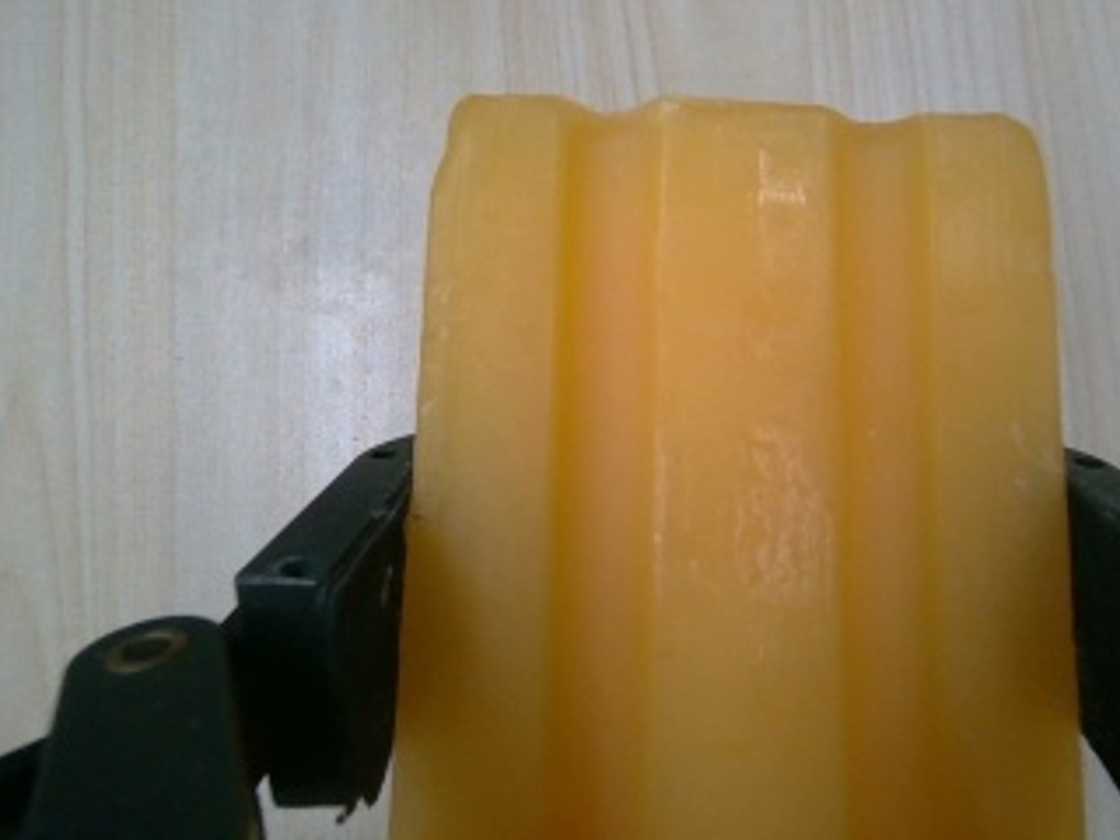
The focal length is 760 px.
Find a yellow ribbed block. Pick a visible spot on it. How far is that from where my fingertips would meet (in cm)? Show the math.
Where the fingertips would meet: at (706, 463), depth ≈ 11.2 cm
Yellow ribbed block: at (736, 631), depth ≈ 7.2 cm
Ahead = object depth - fingertip depth = 7.2 - 11.2 = -4.0 cm
Right of the fingertips ≈ 0.0 cm
Down from the fingertips ≈ 1.4 cm
Distance = sqrt(ahead^2 + right^2 + down^2) = sqrt((-4.0)^2 + 0.0^2 + 1.4^2) = 4.2 cm
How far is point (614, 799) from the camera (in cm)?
7.2
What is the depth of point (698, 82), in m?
0.19
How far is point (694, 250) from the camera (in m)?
0.08
